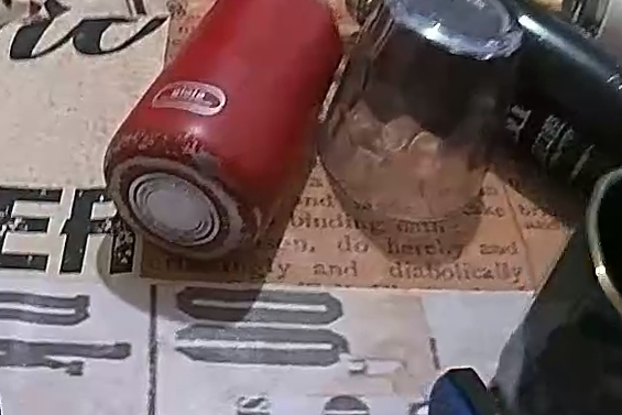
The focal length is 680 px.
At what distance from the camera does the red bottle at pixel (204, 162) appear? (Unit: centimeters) 20.3 centimetres
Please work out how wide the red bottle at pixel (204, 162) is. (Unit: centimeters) 5.7 centimetres
